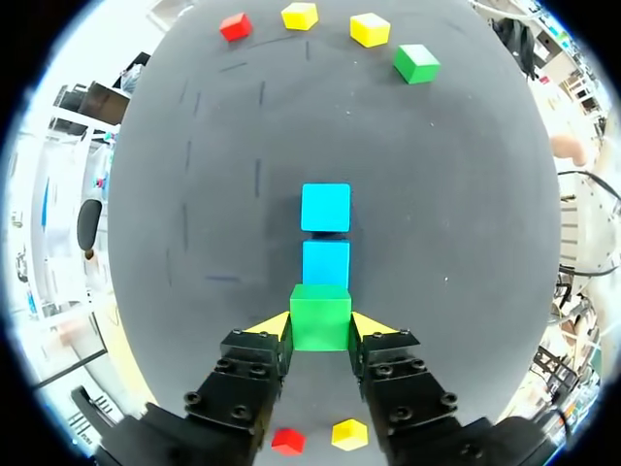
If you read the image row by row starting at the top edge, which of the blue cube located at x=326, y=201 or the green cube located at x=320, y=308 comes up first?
the blue cube

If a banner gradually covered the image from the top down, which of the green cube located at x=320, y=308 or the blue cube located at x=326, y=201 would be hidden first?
the blue cube

